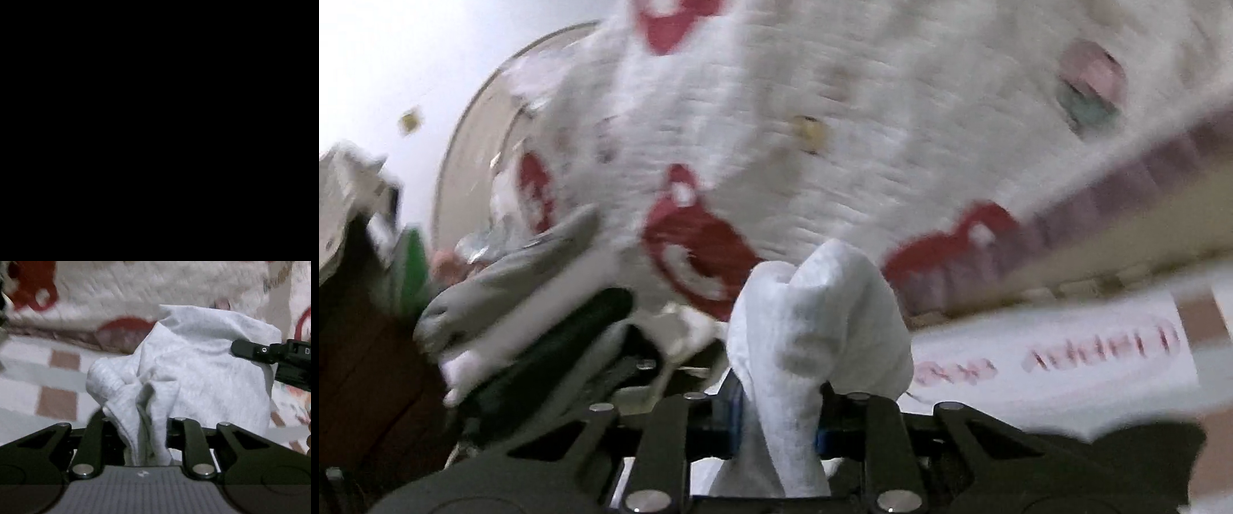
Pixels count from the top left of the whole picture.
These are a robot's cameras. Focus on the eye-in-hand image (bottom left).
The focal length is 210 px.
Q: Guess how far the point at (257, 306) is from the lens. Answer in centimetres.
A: ~51.0cm
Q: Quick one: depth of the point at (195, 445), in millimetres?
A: ~80mm
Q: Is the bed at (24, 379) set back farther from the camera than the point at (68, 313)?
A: No
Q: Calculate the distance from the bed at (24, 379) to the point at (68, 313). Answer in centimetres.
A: ~18.6cm
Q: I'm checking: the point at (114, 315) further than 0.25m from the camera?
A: Yes
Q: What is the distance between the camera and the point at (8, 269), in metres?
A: ~0.321m
